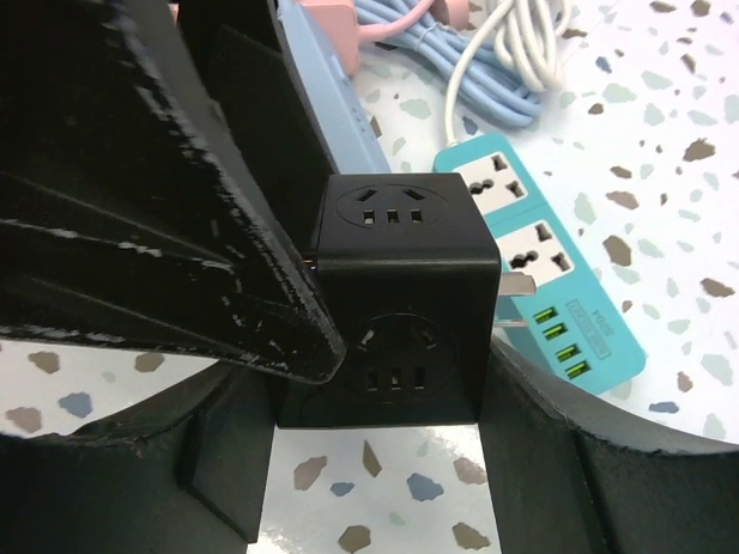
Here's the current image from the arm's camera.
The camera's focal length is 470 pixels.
point (64,168) depth - 2.9 inches.
direct distance point (607,98)–point (64,168) - 13.9 inches.
measured depth of point (109,427) - 2.9 inches.
camera range to point (607,98) - 13.0 inches.
nearer of point (581,225) and point (159,545) - Point (159,545).
range to point (89,284) - 3.5 inches.
camera depth of point (473,212) - 4.9 inches.
